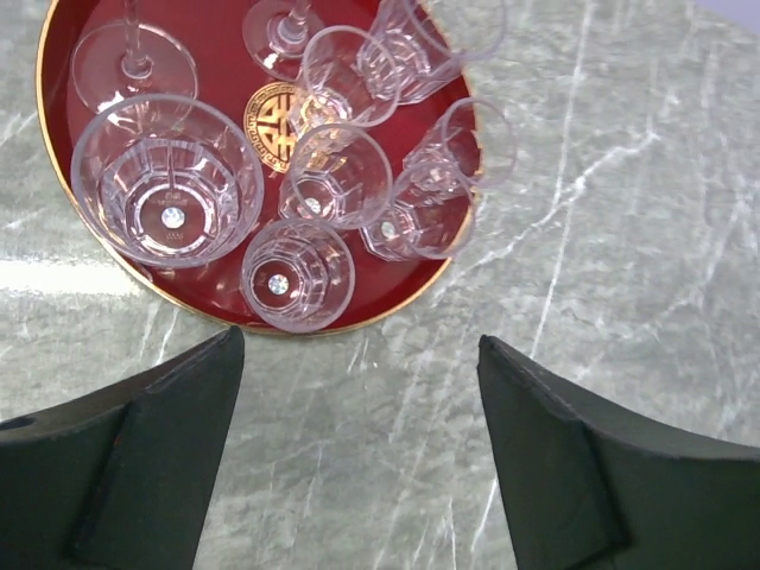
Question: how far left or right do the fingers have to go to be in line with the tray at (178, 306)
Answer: 0.124 metres to the left.

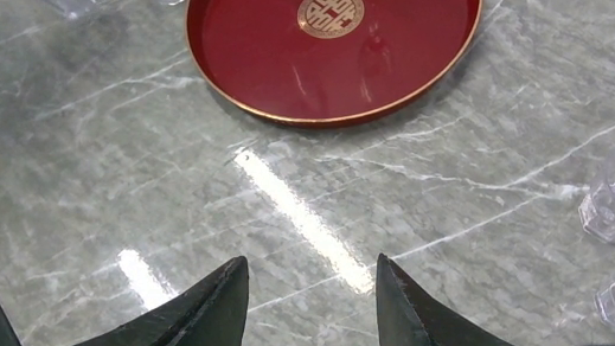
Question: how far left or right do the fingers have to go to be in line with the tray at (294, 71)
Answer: 0.029 metres to the left.

